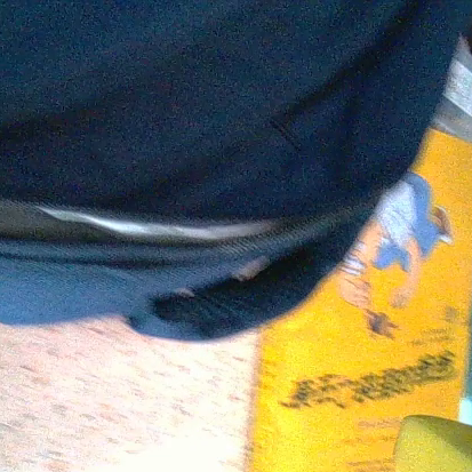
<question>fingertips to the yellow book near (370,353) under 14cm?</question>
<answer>No.</answer>
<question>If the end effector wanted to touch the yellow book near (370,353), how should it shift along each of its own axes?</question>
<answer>10.5cm to the right, then 7.6cm down, then 13.0cm forward.</answer>
